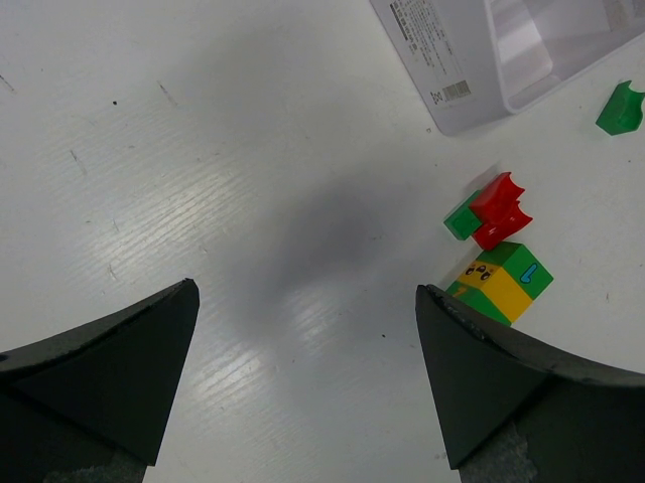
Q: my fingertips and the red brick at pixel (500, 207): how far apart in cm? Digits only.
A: 15.4
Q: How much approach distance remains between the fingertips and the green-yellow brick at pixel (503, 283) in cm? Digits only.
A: 5.2
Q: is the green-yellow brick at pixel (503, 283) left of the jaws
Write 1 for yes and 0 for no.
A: 0
